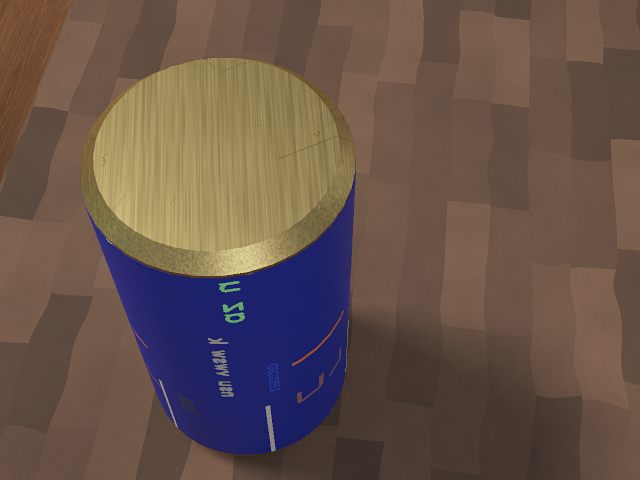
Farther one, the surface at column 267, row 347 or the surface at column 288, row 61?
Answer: The surface at column 288, row 61.
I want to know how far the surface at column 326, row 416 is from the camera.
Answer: 30.2 centimeters.
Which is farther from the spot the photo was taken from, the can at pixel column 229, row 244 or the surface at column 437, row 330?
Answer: The surface at column 437, row 330.
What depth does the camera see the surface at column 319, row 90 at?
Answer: 22.9 centimeters.
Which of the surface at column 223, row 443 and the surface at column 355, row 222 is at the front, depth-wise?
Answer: The surface at column 223, row 443.
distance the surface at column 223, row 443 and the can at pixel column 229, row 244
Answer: 10.9 centimeters.
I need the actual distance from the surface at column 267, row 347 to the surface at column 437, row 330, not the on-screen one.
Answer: 10.7 centimeters.
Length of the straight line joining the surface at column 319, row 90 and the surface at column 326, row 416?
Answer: 12.1 centimeters.
